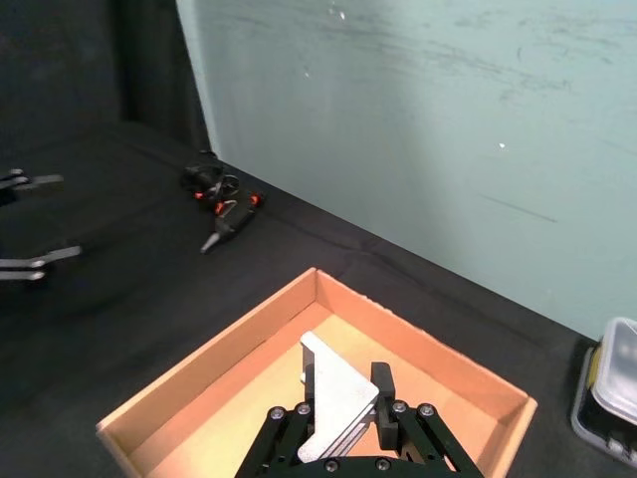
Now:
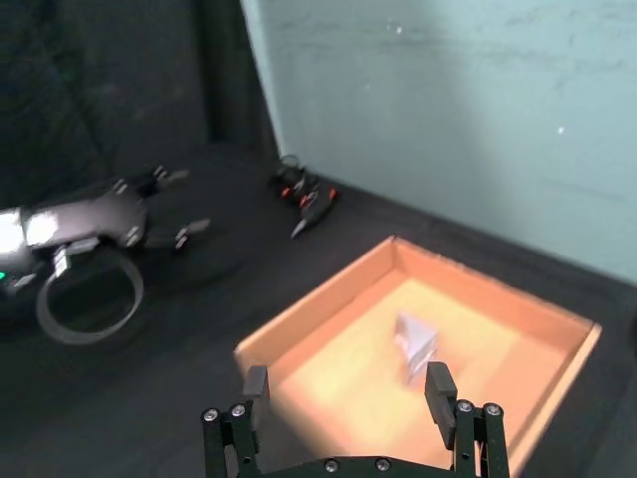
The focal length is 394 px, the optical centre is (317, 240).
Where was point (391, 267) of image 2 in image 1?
[313, 299]
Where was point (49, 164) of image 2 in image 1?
out of view
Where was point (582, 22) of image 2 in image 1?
[531, 34]
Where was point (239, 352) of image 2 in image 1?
[102, 430]
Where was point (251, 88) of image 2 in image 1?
[177, 60]
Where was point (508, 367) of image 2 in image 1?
hidden
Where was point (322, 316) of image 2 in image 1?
[224, 365]
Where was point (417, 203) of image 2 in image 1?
[352, 205]
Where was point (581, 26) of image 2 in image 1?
[530, 39]
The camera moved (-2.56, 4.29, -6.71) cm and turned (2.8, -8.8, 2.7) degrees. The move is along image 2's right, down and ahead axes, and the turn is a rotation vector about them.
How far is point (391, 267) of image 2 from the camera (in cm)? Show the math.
Match in image 1: (313, 299)
Lens distortion: small
Without the rotation = (313, 299) rotated by (-2.8, 8.8, -2.7) degrees = (377, 318)
Shift in y = 318 - 267 = 51 px
Pixels from centre = 318 - 240 = 78 px
Depth = (focal length * move down - pixels from centre * move ahead) / shift = (394 * 4.29 - 78 * (-6.71)) / 51 = (1690.26 - (-523.38)) / 51 = 2213.64 / 51 = 43.4 cm
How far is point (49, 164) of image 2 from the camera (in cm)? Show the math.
Match in image 1: out of view, so can't triangulate
Depth: about 77.5 cm
